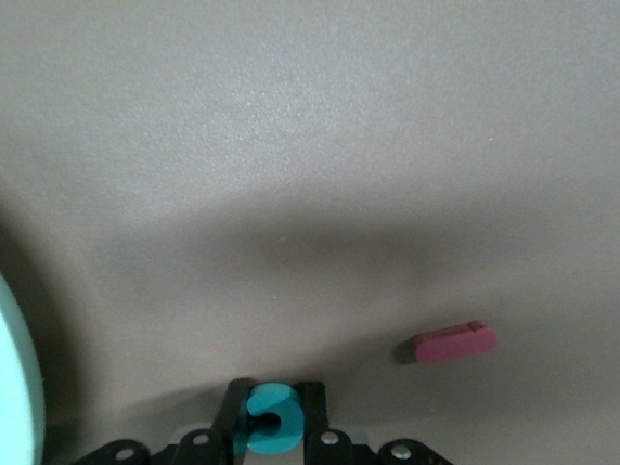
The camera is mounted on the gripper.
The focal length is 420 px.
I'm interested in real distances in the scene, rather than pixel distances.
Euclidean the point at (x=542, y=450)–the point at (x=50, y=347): 18.6 cm
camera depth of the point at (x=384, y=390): 15.2 cm
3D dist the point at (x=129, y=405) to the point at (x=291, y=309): 7.1 cm
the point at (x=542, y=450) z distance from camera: 15.5 cm
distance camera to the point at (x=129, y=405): 15.2 cm
